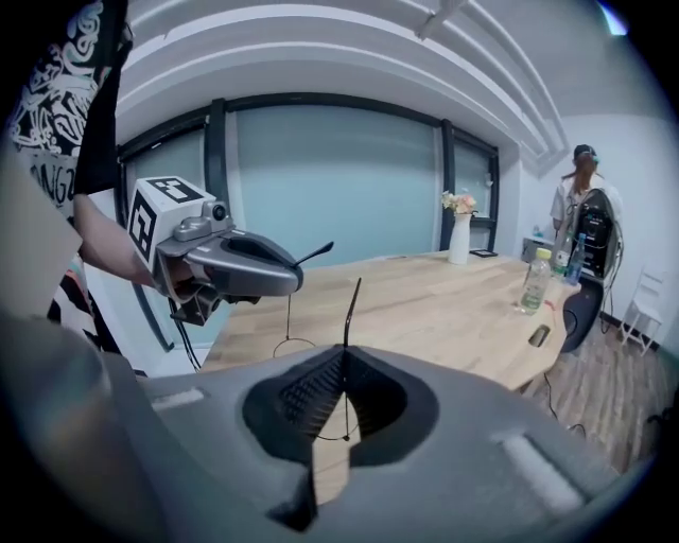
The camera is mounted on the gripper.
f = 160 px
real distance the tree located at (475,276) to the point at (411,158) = No tree visible.
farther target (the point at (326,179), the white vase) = The point at (326,179).
